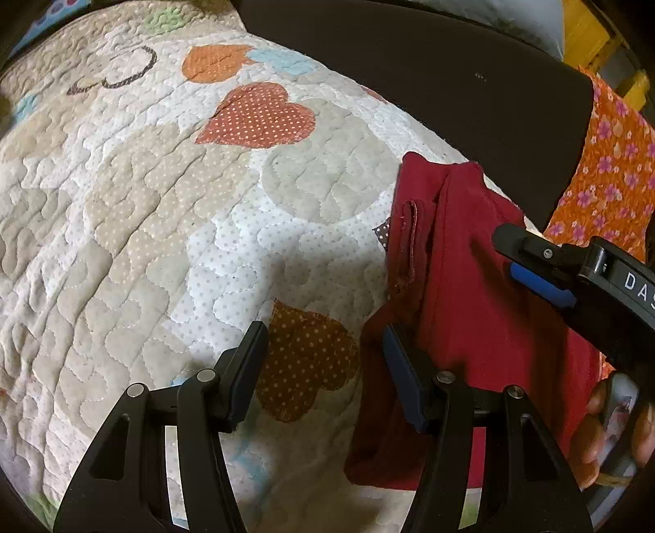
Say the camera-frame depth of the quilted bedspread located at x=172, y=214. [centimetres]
12.4 centimeters
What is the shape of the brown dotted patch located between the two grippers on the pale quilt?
A heart
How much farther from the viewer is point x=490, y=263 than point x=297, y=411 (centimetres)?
2.7 centimeters
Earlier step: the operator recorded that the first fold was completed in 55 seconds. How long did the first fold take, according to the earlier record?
55 seconds
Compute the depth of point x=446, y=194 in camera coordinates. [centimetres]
14.8 centimeters
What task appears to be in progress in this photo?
Hand-held grippers appear to be handling or folding a red cloth item on a quilt.
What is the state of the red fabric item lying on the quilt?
Folded
